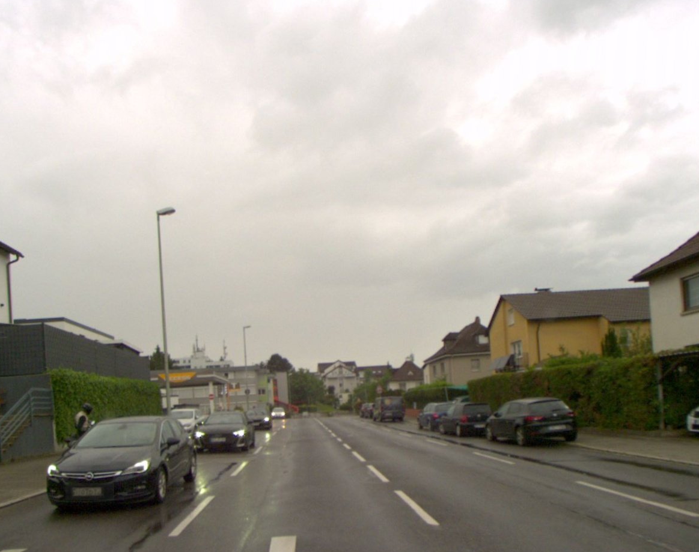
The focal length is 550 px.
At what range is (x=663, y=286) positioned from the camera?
25544 mm

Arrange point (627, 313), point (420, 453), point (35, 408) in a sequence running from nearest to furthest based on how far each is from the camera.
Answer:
point (420, 453), point (35, 408), point (627, 313)

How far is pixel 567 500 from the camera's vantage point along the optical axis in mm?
8446

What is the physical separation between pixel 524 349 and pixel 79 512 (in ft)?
131

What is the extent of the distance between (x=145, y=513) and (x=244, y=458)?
868cm

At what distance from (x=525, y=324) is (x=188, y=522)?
38619mm

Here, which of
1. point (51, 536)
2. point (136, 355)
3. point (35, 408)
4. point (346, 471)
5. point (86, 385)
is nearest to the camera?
point (51, 536)

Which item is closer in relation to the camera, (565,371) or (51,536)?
(51,536)

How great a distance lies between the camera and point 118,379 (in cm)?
2453

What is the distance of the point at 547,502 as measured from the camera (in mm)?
8326

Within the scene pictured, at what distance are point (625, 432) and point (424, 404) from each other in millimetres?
29347

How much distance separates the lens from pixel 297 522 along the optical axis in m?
7.13

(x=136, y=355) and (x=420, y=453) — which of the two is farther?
(x=136, y=355)

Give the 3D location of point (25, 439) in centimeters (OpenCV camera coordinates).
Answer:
(-1037, 515, 1610)

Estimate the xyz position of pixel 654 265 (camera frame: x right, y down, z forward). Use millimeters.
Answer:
(13538, -146, 26267)

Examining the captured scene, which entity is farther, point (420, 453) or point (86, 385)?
point (86, 385)

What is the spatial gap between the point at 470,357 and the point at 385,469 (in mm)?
48668

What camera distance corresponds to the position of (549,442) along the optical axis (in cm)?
1756

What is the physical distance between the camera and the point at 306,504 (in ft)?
27.6

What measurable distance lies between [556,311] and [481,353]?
18.9 m

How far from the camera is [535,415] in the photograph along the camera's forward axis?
648 inches

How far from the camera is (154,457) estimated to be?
8.44 m

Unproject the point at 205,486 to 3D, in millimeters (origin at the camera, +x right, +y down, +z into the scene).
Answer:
(-3132, 4498, 10959)
